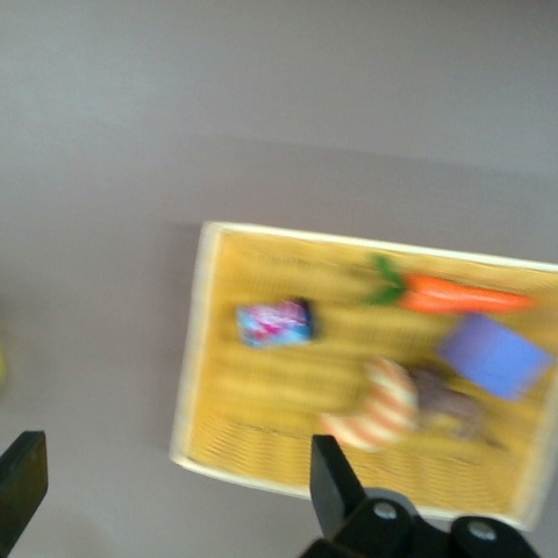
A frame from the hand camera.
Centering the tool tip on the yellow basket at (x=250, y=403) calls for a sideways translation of six centimetres right.
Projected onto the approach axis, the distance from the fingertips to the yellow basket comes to thirty-seven centimetres.
